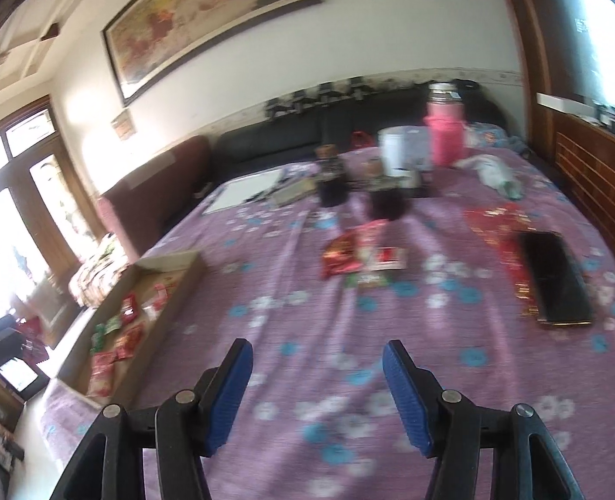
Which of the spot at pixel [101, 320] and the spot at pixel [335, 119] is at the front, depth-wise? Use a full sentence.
In the comparison between the spot at pixel [101, 320] and the spot at pixel [335, 119], the closer to the camera is the spot at pixel [101, 320].
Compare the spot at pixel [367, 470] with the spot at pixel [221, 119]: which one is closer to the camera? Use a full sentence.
Of the spot at pixel [221, 119] and the spot at pixel [367, 470], the one nearer the lens is the spot at pixel [367, 470].
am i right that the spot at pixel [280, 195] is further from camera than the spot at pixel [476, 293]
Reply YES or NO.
YES
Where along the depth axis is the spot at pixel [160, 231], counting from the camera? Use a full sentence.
The spot at pixel [160, 231] lies at roughly 147.6 cm from the camera.
